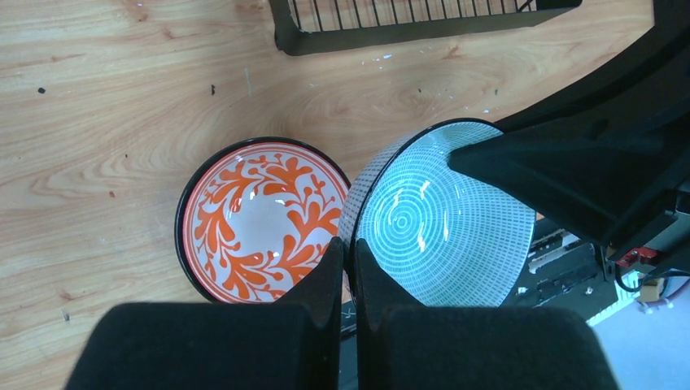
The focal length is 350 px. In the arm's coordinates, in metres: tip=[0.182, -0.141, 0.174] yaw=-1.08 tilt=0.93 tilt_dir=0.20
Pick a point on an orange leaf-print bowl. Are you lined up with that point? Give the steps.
Orange leaf-print bowl: at (262, 201)
Going straight down, the gripper lands at: (289, 220)
Offset right in the image: about -0.021 m
Offset up in the image: about 0.016 m
Image right, in the arm's axes = (cos(yaw), sin(yaw)) = (cos(-1.08), sin(-1.08)) = (0.471, -0.882)
Image up, in the arm's axes = (-sin(yaw), cos(yaw)) = (0.882, 0.471)
Move = offset right * image right + offset up * image up = -0.021 * (0.471, -0.882) + 0.016 * (0.882, 0.471) = (0.004, 0.026) m
New position = tip + move = (0.182, -0.141) + (0.004, 0.026) = (0.186, -0.115) m
Length of the move = sqrt(0.004^2 + 0.026^2) = 0.026 m
Lined up (within 0.02 m)? 0.026 >= 0.02, so no
